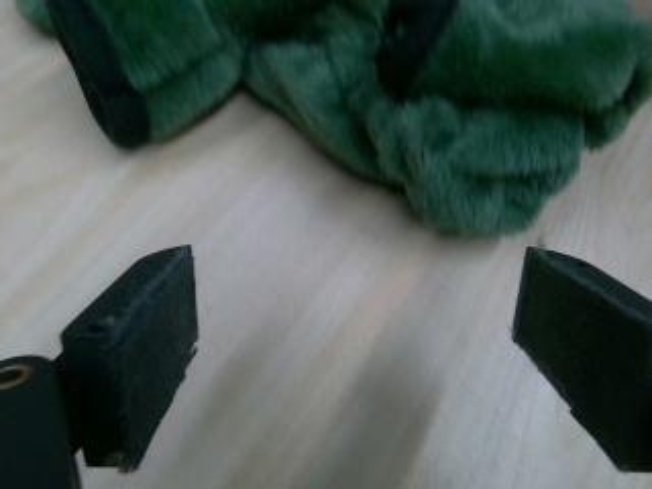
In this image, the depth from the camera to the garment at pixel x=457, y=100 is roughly 129 mm.
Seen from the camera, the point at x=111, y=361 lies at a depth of 62 mm.
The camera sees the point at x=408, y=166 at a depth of 133 mm.
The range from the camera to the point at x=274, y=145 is 159 mm.
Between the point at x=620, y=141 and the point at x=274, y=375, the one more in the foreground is the point at x=274, y=375.
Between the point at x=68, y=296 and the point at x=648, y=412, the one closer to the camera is the point at x=648, y=412.
